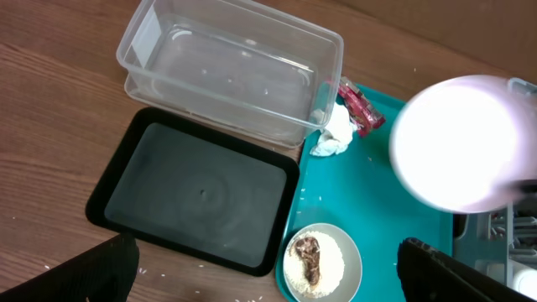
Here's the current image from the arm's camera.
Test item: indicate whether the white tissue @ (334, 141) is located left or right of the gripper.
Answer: Right.
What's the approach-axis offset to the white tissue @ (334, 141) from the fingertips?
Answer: 36.4cm.
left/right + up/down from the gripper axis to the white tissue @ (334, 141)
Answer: Right by 11.3cm, down by 12.0cm.
